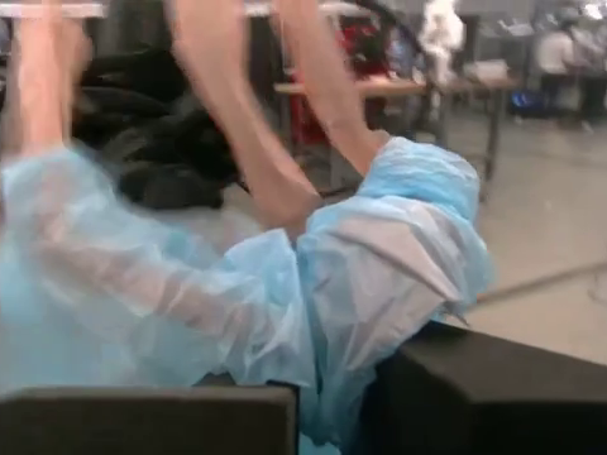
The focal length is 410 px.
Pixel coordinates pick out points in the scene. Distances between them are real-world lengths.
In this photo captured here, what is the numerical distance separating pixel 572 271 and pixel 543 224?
2.368 ft

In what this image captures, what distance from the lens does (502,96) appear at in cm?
356.7

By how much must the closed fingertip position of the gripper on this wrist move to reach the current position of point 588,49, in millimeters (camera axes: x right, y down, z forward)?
(3232, -2047, 4869)

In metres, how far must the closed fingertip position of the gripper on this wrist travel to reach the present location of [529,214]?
3.544

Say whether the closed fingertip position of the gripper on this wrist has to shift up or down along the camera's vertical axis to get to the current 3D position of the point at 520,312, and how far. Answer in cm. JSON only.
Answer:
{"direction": "down", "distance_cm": 38.6}

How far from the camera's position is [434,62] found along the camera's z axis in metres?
3.174

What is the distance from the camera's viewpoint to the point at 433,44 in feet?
10.194

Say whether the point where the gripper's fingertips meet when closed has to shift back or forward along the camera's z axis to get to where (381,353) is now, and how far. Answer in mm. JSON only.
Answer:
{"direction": "back", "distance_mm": 43}

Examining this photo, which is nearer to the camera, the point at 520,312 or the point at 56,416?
the point at 56,416

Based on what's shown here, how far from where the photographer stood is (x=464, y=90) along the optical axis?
324.4 cm

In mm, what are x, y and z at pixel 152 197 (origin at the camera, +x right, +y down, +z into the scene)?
(-71, -14, 185)

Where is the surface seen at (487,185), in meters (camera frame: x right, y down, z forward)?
(1.672, -0.387, 3.915)

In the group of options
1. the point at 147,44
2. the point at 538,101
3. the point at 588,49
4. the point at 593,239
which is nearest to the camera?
the point at 147,44

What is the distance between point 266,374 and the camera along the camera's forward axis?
62mm

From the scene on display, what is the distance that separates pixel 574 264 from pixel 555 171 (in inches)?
81.63

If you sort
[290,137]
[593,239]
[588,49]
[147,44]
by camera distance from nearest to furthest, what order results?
[147,44] < [593,239] < [290,137] < [588,49]

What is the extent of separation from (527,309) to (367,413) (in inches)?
90.17

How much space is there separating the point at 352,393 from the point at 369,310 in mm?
14

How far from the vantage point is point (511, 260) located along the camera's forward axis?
2.530 m

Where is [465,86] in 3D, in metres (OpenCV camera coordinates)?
(1.212, -1.062, 3.205)

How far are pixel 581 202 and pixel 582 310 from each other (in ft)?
5.581

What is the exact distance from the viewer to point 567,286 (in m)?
2.259

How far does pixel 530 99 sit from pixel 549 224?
3287 mm

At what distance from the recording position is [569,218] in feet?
10.241

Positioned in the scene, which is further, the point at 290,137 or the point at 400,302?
the point at 290,137

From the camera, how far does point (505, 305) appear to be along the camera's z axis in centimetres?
209.8
